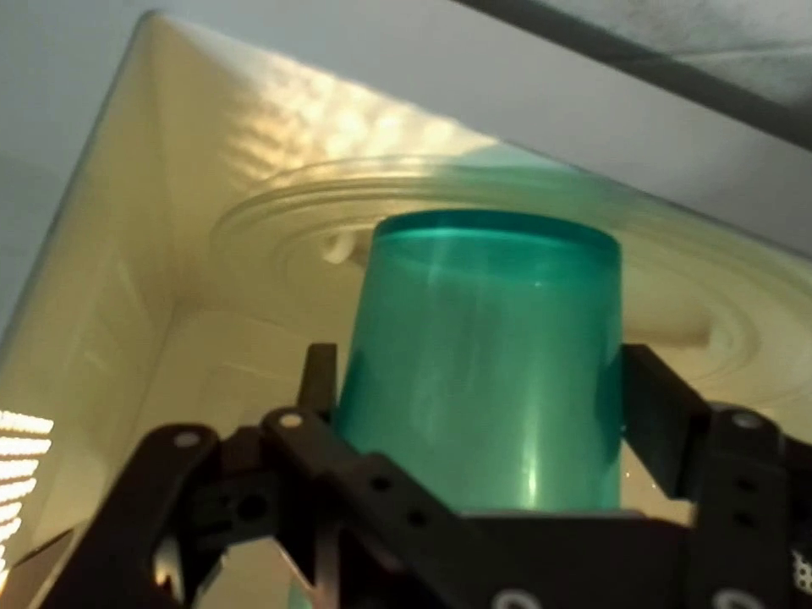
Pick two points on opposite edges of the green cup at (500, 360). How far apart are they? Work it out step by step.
Physical span ≈ 6.7 cm
Opposite edges: (350, 358), (619, 363)
Span in pixels = sqrt((619 - 350)^2 + (363 - 358)^2) = 269 px
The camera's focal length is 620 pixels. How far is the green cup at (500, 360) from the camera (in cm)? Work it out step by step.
Distance = focal length * physical span / span in pixels = 620 * 6.7 / 269 = 15.4 cm
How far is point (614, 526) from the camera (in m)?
0.094
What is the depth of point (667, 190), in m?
0.153
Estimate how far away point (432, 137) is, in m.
0.150
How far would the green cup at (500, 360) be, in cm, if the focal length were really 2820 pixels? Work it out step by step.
Distance = focal length * physical span / span in pixels = 2820 * 6.7 / 269 = 70.2 cm
